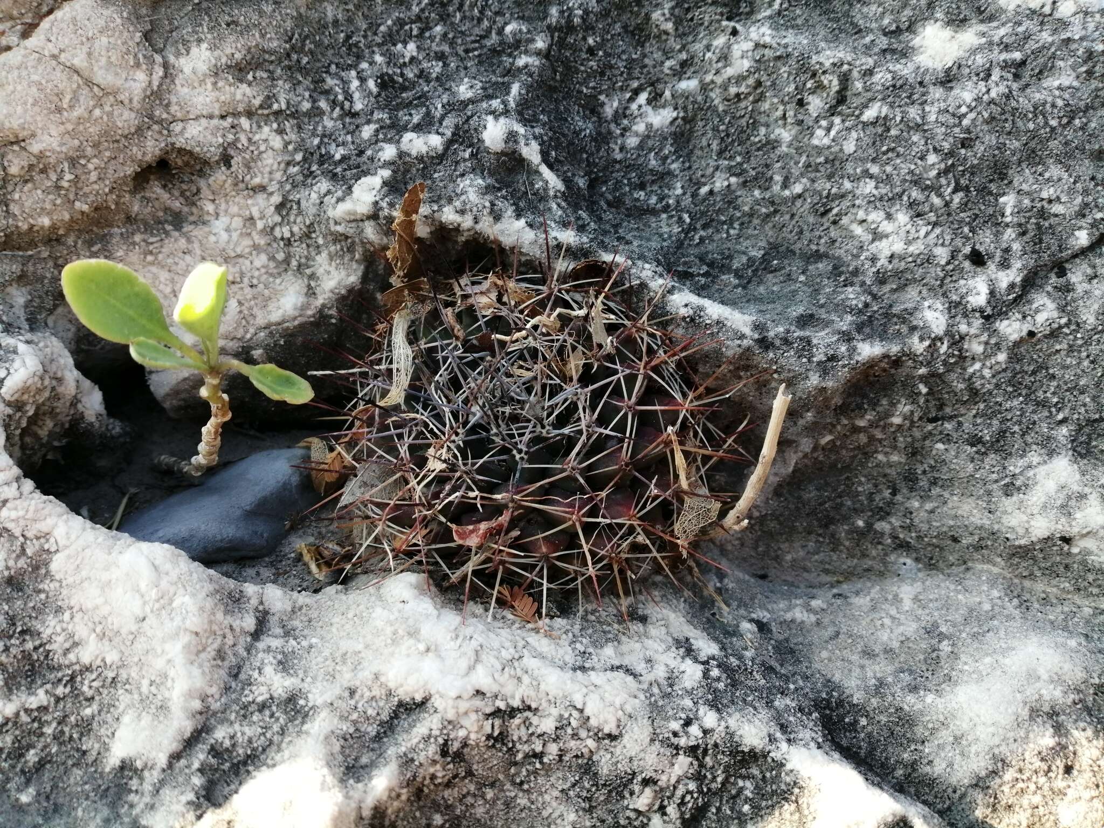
est. length of the pale dried stick (cm): 3.8
width of the green seedling in scene (cm): 5.8
estimated width of the pale dried stick (cm): 0.4
the pale dried stick z distance from camera (cm): 29.6
